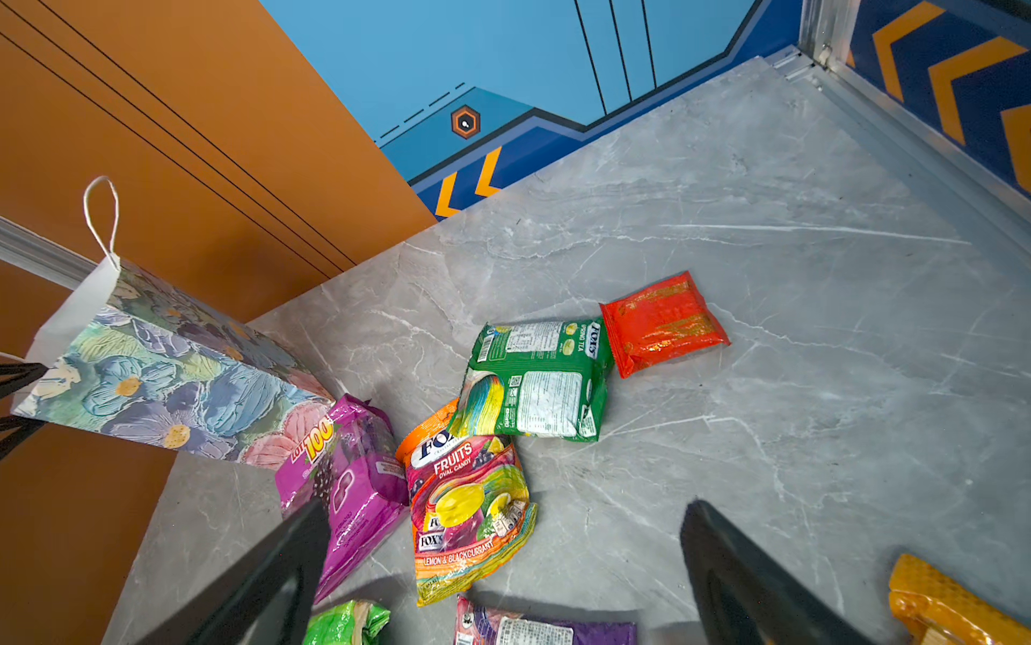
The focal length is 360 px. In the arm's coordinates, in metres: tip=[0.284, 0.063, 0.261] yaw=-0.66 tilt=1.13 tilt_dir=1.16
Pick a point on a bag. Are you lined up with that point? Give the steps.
Bag: at (474, 514)
Going straight down, the gripper lands at: (657, 562)
Gap right in the picture ~ -0.141 m
Gap up in the picture ~ 0.033 m
Picture right, in the arm's axes = (cos(yaw), sin(yaw)) = (cos(-0.66), sin(-0.66)) = (0.790, -0.613)
Picture up, in the arm's axes = (-sin(yaw), cos(yaw)) = (0.613, 0.790)
Move = gap right * picture right + gap up * picture up = -0.141 * (0.790, -0.613) + 0.033 * (0.613, 0.790) = (-0.091, 0.113) m
Target = tip + move = (0.284, 0.063) + (-0.091, 0.113) = (0.193, 0.176) m
Length of the move = sqrt((-0.091)**2 + 0.113**2) = 0.145 m
Lined up (within 0.02 m)? 0.145 >= 0.02, so no
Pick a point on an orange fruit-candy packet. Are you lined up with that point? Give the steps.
Orange fruit-candy packet: at (660, 323)
Going straight down, the gripper lands at: (657, 562)
Gap right in the picture ~ 0.046 m
Gap up in the picture ~ 0.177 m
Picture right, in the arm's axes = (cos(yaw), sin(yaw)) = (cos(-0.66), sin(-0.66)) = (0.790, -0.613)
Picture up, in the arm's axes = (-sin(yaw), cos(yaw)) = (0.613, 0.790)
Move = gap right * picture right + gap up * picture up = 0.046 * (0.790, -0.613) + 0.177 * (0.613, 0.790) = (0.145, 0.112) m
Target = tip + move = (0.284, 0.063) + (0.145, 0.112) = (0.429, 0.175) m
Length of the move = sqrt(0.145**2 + 0.112**2) = 0.183 m
Lined up (within 0.02 m)? 0.183 >= 0.02, so no
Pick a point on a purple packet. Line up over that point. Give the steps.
Purple packet: at (341, 466)
Going straight down, the gripper lands at: (657, 562)
Gap right in the picture ~ -0.300 m
Gap up in the picture ~ 0.082 m
Picture right, in the arm's axes = (cos(yaw), sin(yaw)) = (cos(-0.66), sin(-0.66)) = (0.790, -0.613)
Picture up, in the arm's axes = (-sin(yaw), cos(yaw)) = (0.613, 0.790)
Move = gap right * picture right + gap up * picture up = -0.300 * (0.790, -0.613) + 0.082 * (0.613, 0.790) = (-0.187, 0.249) m
Target = tip + move = (0.284, 0.063) + (-0.187, 0.249) = (0.097, 0.312) m
Length of the move = sqrt((-0.187)**2 + 0.249**2) = 0.311 m
Lined up already (within 0.02 m)? 0.311 >= 0.02, so no
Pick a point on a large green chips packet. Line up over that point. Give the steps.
Large green chips packet: at (538, 370)
Going straight down, the gripper lands at: (657, 562)
Gap right in the picture ~ -0.076 m
Gap up in the picture ~ 0.153 m
Picture right, in the arm's axes = (cos(yaw), sin(yaw)) = (cos(-0.66), sin(-0.66)) = (0.790, -0.613)
Picture up, in the arm's axes = (-sin(yaw), cos(yaw)) = (0.613, 0.790)
Move = gap right * picture right + gap up * picture up = -0.076 * (0.790, -0.613) + 0.153 * (0.613, 0.790) = (0.034, 0.167) m
Target = tip + move = (0.284, 0.063) + (0.034, 0.167) = (0.318, 0.230) m
Length of the move = sqrt(0.034**2 + 0.167**2) = 0.170 m
Lined up already (within 0.02 m)? 0.170 >= 0.02, so no
